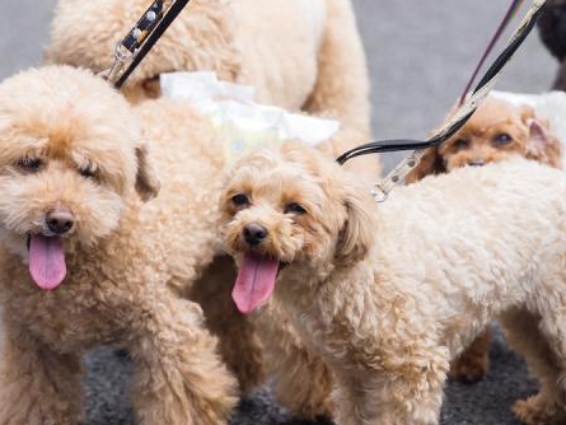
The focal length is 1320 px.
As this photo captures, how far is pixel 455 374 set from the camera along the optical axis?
3935 millimetres

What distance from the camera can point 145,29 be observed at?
3629mm

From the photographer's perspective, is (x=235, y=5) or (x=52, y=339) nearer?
(x=52, y=339)

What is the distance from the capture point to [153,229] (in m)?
3.38

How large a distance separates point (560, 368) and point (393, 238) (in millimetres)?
723

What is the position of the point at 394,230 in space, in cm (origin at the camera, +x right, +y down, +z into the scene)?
(27, 4, 316)

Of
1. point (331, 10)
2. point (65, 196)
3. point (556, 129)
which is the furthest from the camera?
point (331, 10)

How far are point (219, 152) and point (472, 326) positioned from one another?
34.3 inches

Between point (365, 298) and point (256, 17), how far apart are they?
1.54 metres

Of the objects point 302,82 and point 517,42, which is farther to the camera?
point 302,82

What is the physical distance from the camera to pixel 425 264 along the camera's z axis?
3.14 metres

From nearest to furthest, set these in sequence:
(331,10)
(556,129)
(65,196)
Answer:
(65,196) < (556,129) < (331,10)

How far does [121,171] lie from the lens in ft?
10.5

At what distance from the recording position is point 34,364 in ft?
11.6

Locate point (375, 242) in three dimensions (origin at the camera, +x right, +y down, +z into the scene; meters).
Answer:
(0.21, 0.07, 3.04)

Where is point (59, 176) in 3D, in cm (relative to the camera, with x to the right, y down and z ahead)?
(-53, -8, 314)

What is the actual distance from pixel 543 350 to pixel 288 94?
1383mm

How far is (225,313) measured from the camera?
12.6 feet

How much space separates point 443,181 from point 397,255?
36 cm

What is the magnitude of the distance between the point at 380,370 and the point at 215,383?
0.54 m

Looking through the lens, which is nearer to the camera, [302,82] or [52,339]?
[52,339]

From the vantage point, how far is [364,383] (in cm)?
321

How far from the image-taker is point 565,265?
3.35 m
